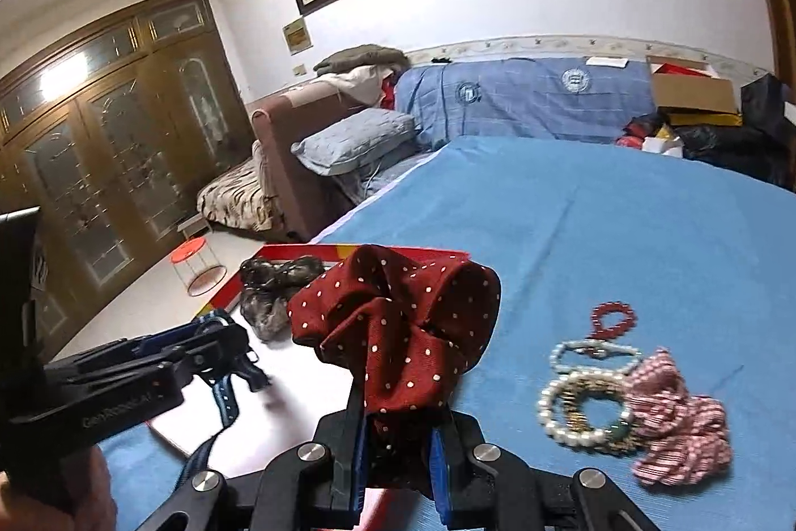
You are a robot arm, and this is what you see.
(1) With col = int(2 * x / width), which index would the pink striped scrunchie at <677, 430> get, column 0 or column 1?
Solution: Column 1.
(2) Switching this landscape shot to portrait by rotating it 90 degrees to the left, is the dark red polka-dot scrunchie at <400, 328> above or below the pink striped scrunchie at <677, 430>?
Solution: Below.
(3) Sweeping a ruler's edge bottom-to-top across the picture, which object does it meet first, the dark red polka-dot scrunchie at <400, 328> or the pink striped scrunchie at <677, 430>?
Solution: The pink striped scrunchie.
